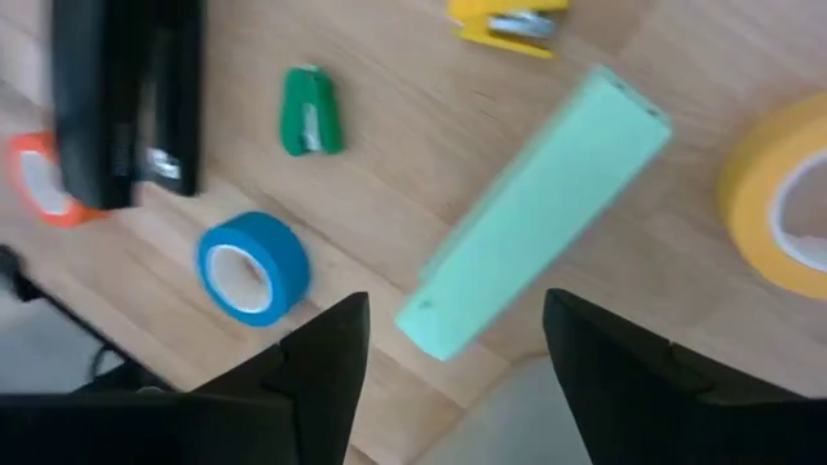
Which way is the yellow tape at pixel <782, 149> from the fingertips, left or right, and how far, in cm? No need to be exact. 10 centimeters to the right, roughly.
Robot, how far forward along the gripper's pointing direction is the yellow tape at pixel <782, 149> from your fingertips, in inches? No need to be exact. 1 inch forward.
